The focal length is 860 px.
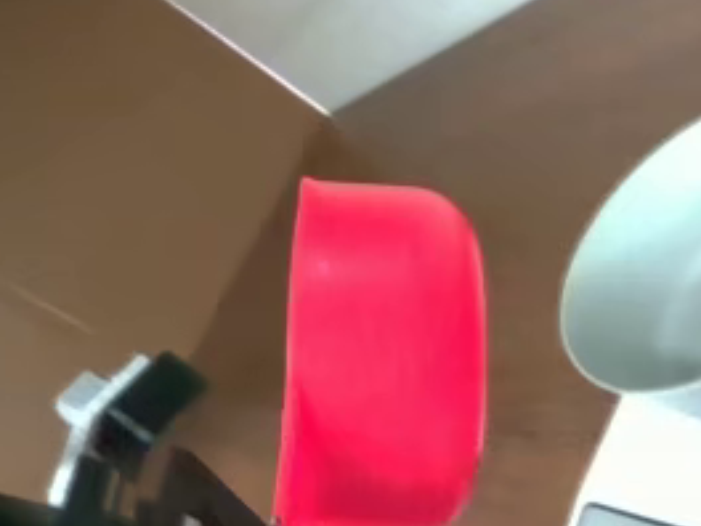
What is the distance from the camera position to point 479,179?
0.676 m

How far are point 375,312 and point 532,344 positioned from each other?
396 millimetres

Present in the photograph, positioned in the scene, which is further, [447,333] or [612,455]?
[612,455]

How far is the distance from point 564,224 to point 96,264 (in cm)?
63.8

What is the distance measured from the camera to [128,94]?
41.10 inches

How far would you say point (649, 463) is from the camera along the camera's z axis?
0.344 metres

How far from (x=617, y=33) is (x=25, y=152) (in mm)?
667

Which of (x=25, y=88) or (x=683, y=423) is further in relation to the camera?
(x=25, y=88)

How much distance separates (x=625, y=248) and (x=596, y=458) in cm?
9.1

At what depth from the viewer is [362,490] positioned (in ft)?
0.376

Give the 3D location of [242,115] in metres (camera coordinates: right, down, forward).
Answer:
(-0.141, -0.192, 1.119)

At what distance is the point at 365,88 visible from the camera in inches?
42.06

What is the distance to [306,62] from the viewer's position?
3.529ft

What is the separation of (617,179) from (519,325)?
0.343ft

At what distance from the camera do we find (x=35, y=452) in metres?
0.956

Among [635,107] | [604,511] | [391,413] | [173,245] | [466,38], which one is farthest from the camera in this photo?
[173,245]

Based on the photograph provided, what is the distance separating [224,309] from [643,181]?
751 mm

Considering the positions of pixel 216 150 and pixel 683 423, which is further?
pixel 216 150

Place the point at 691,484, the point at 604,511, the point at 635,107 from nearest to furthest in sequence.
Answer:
the point at 691,484, the point at 604,511, the point at 635,107

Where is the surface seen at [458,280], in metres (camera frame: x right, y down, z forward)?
(0.014, 0.002, 0.119)

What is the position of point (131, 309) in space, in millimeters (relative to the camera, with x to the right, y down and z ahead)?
(-264, 56, 1023)

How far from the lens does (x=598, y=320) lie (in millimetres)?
340

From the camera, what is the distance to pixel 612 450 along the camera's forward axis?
36.6 cm
